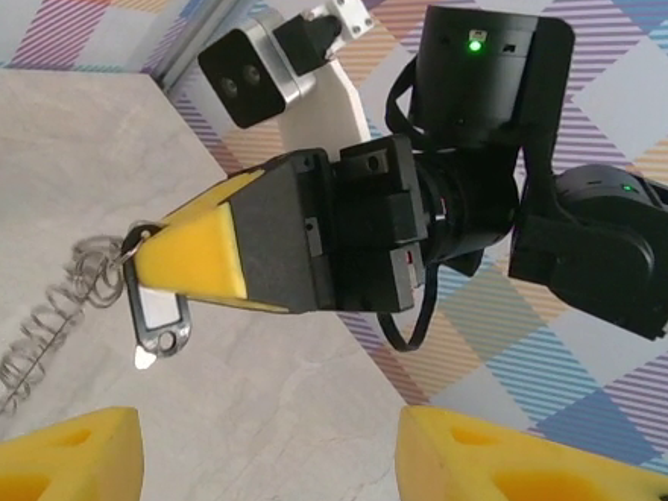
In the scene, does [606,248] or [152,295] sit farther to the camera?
[606,248]

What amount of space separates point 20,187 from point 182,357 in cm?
20.1

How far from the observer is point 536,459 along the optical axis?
0.077 metres

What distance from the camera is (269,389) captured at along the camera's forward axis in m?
0.555

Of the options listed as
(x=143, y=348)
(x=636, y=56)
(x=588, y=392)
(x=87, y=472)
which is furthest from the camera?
(x=588, y=392)

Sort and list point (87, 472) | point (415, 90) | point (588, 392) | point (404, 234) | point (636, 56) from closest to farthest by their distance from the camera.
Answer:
point (87, 472)
point (404, 234)
point (415, 90)
point (636, 56)
point (588, 392)

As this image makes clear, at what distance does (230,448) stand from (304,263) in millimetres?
301

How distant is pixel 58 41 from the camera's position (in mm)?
609

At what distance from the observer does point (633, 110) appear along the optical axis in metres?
0.625

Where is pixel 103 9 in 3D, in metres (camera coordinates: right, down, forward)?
(-0.255, -0.267, 0.621)

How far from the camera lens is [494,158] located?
30.8 cm

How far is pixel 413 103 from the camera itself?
11.83 inches

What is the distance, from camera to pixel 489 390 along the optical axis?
74.9cm

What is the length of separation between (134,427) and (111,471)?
12 mm

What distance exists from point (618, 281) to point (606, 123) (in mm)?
422

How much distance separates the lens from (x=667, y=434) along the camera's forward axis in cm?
68.4

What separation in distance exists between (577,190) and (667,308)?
0.063 meters

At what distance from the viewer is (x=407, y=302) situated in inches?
9.02

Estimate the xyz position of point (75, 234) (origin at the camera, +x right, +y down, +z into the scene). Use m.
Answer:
(-0.223, -0.013, 0.493)

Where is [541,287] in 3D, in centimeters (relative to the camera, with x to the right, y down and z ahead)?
(22.9, 4.0, 69.9)

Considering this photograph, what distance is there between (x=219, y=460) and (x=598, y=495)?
431mm

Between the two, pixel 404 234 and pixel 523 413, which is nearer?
pixel 404 234

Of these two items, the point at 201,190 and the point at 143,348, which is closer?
the point at 143,348
